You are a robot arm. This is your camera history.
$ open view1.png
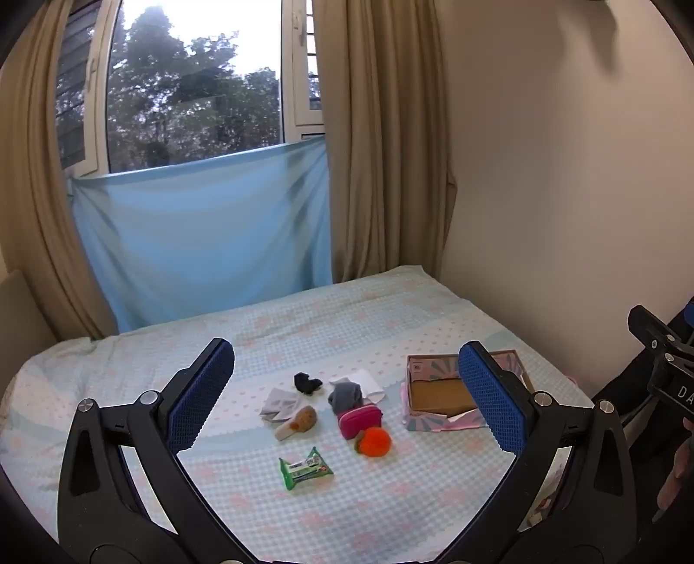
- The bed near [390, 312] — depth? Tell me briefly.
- Roughly 98.5 cm.
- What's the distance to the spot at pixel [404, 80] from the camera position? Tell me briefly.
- The spot at pixel [404, 80] sits about 94.2 cm away.
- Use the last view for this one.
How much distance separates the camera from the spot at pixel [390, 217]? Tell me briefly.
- About 117.8 cm from the camera.
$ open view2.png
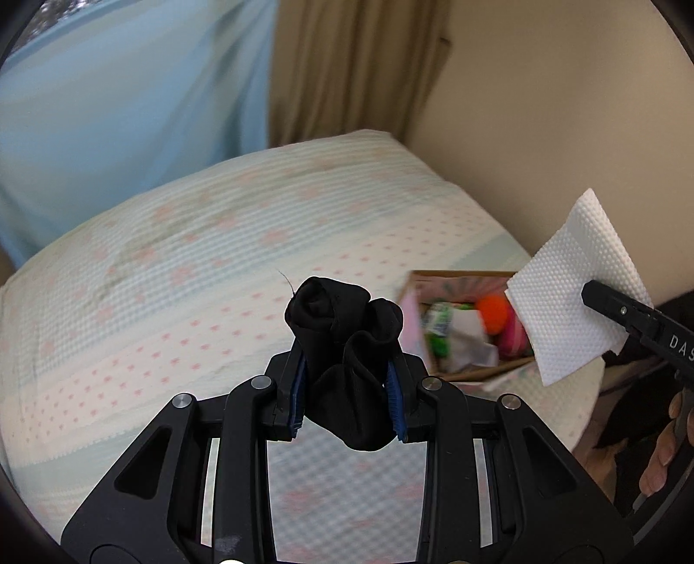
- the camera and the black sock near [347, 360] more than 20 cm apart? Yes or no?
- no
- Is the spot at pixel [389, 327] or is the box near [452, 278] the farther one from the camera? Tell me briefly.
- The box near [452, 278] is further.
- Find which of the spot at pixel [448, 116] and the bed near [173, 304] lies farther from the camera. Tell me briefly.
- The spot at pixel [448, 116] is more distant.
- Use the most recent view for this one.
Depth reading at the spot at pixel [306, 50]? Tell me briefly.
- It's 52.3 cm away.
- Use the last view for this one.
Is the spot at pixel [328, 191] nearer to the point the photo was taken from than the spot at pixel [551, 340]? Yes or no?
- no
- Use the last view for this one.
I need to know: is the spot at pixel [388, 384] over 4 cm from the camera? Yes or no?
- yes
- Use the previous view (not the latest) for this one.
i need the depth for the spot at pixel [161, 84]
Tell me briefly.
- Somewhere near 74.4 cm.
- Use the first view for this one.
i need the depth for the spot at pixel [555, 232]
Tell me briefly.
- Depth: 69.6 cm.
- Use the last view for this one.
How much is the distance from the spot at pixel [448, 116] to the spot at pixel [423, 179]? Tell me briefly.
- Around 30.8 cm, point to point.
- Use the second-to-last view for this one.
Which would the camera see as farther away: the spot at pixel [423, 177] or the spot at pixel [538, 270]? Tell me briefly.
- The farther one is the spot at pixel [423, 177].
